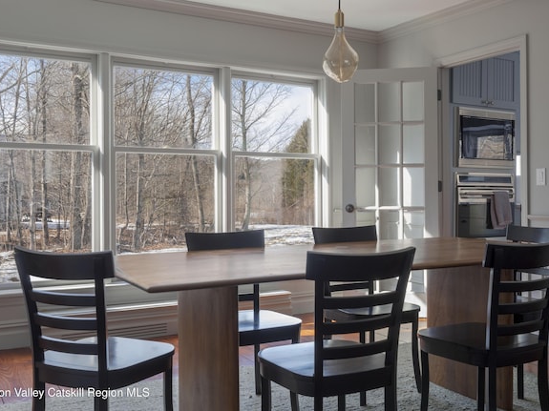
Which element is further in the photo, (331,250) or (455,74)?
(455,74)

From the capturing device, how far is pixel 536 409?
271 centimetres

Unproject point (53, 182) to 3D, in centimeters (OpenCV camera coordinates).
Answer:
(-153, -16, 408)

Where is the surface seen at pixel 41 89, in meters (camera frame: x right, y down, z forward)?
(-1.59, -0.80, 4.03)

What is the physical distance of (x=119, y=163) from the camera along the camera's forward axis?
169 inches

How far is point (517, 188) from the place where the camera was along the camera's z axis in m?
5.95

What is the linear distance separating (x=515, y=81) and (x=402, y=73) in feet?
5.59

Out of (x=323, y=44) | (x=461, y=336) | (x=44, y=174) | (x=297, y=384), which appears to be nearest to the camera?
(x=297, y=384)

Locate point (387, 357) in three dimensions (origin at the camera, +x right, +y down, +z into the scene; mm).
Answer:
(370, 499, 1937)

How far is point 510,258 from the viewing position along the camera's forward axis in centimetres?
208

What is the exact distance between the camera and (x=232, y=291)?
201 cm

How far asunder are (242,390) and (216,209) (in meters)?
1.92

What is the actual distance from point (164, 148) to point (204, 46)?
84 cm

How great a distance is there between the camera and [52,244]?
4086 millimetres

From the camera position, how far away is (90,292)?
13.4ft

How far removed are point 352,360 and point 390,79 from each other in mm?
3180

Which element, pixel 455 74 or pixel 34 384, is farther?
pixel 455 74

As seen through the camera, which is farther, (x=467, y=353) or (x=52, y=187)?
(x=52, y=187)

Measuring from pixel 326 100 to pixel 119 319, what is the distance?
2.46 metres

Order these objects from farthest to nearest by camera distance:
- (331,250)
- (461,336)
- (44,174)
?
(44,174)
(331,250)
(461,336)

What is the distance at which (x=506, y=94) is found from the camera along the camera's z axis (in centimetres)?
563

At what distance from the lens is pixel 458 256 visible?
97.8 inches

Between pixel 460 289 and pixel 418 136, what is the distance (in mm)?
2133
